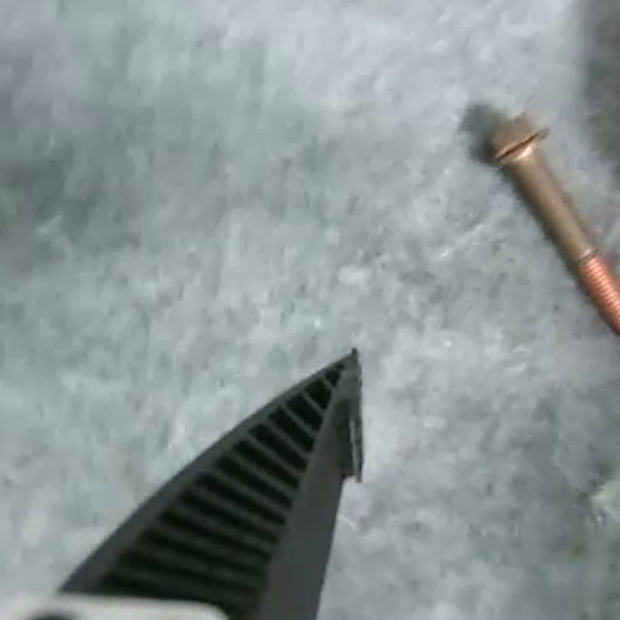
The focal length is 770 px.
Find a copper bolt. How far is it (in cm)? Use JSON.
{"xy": [517, 138], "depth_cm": 22.5}
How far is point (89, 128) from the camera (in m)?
0.196
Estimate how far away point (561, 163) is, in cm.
24.4
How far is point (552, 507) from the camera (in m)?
0.219
